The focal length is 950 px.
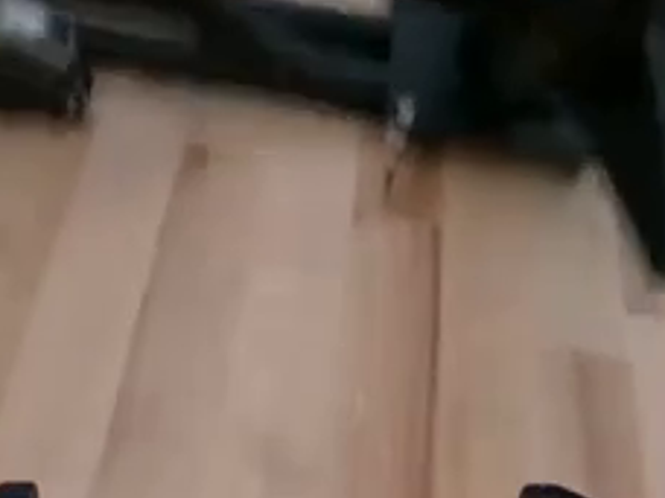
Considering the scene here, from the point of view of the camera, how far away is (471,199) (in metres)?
0.515

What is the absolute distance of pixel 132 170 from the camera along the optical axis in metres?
0.479

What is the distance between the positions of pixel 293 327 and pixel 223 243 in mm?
58

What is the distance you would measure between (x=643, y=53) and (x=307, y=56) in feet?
1.003

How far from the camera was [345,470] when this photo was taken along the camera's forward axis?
1.282 ft

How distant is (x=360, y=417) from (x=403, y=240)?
11.0 centimetres

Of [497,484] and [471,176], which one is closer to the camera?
[497,484]

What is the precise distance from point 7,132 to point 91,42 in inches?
2.93

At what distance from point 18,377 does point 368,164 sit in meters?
0.222

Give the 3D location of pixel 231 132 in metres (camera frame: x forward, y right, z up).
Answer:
(0.512, -0.056, 0.061)

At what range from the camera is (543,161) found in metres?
0.546

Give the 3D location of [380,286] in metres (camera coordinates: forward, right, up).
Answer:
(0.462, 0.021, -0.019)

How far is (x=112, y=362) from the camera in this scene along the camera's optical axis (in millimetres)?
400

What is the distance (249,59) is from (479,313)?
18.5 centimetres

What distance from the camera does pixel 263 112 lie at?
1.729ft

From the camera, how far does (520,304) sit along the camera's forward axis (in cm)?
47.4

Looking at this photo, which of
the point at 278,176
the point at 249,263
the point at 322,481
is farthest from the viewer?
the point at 278,176

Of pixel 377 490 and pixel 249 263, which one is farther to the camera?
pixel 249 263

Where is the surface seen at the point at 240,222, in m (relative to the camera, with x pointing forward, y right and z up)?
(0.470, -0.047, 0.012)

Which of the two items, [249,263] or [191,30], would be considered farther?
[191,30]

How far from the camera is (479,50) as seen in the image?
0.530 m

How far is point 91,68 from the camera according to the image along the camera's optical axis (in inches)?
20.43

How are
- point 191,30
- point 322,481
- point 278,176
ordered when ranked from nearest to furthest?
1. point 322,481
2. point 278,176
3. point 191,30
